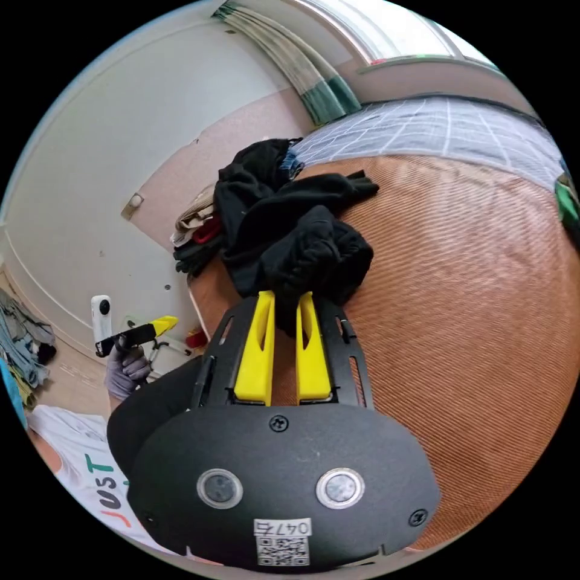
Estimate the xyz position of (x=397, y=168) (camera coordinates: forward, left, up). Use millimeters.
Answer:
(297, -255, 306)

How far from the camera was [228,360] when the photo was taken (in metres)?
0.070

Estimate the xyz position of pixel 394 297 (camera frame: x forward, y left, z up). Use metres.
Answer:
(0.195, -0.132, -0.004)

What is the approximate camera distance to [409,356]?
0.508ft

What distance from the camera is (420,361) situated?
0.475 ft

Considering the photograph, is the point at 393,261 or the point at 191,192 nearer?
the point at 393,261

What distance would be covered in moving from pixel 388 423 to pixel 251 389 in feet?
0.173

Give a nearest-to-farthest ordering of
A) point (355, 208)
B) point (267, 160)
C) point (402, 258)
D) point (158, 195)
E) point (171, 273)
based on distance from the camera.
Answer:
1. point (402, 258)
2. point (355, 208)
3. point (267, 160)
4. point (158, 195)
5. point (171, 273)

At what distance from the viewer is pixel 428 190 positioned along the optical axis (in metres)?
0.226

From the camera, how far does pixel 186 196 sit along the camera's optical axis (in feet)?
3.289

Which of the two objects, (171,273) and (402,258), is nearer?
(402,258)

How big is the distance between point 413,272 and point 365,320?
93 millimetres

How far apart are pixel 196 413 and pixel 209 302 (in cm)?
45.0

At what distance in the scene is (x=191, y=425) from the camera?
0.040 metres

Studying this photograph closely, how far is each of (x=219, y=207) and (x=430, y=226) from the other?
0.511 meters

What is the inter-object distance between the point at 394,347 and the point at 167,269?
4.944ft

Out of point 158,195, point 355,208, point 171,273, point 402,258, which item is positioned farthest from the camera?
point 171,273

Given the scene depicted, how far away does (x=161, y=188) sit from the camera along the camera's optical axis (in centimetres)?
86.9

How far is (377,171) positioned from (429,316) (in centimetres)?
38.0

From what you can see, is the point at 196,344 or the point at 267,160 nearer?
the point at 267,160

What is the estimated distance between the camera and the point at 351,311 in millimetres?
223

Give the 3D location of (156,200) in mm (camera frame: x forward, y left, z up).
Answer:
(884, 996, 691)

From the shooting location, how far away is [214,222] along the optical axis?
1.652ft
